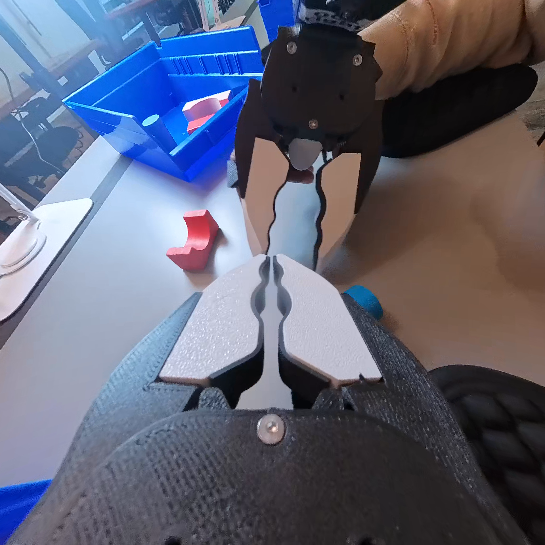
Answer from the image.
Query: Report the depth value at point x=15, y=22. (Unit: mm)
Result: about 3325 mm
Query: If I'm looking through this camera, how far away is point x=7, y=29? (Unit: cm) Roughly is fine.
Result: about 45 cm
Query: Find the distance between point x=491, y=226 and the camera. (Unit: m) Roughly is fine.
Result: about 0.19 m
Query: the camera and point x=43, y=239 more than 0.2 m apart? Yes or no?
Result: yes
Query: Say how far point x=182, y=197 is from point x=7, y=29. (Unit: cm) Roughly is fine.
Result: about 55 cm
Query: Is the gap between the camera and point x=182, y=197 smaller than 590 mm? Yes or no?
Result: yes
